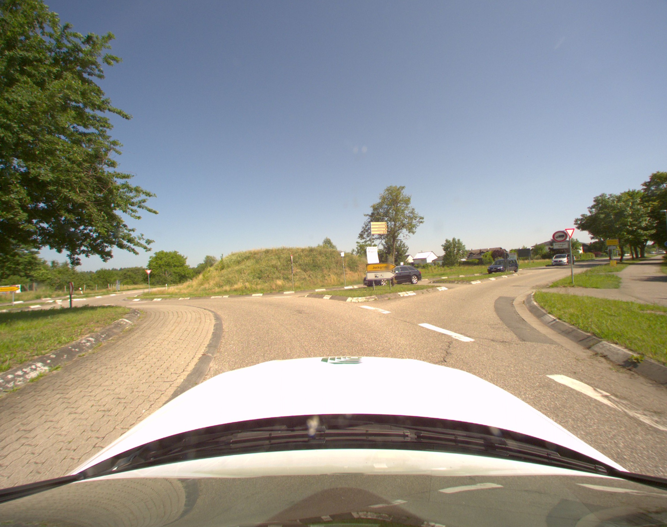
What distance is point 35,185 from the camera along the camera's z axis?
19.9ft

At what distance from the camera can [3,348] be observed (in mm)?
3926

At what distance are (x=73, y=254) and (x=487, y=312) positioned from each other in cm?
1414

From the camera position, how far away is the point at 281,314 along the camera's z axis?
777 centimetres

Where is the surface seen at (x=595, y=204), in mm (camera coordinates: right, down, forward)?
(31682, -7014, 30684)

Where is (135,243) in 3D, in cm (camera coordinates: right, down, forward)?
(-741, -69, 914)

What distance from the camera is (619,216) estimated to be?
29.1 metres

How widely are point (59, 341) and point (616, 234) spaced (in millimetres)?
45518

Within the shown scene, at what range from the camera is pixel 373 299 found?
34.0 ft

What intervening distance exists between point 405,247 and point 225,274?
2937 cm

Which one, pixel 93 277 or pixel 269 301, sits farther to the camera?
pixel 93 277

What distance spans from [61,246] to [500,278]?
81.2 ft

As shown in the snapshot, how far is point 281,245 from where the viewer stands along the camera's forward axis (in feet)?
106

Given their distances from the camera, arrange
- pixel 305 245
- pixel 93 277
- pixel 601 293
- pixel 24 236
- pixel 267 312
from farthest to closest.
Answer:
pixel 93 277
pixel 305 245
pixel 601 293
pixel 24 236
pixel 267 312

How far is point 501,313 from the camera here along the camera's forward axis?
702 cm

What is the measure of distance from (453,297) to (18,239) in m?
16.3

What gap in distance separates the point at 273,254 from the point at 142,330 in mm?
25593

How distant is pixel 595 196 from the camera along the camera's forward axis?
30.8 m

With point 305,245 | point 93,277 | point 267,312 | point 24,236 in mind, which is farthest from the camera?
point 93,277

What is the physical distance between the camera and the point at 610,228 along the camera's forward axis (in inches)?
1168

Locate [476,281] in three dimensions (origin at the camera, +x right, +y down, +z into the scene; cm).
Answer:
(911, 130, 1646)

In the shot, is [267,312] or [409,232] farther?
[409,232]

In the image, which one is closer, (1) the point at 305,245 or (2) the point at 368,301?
(2) the point at 368,301
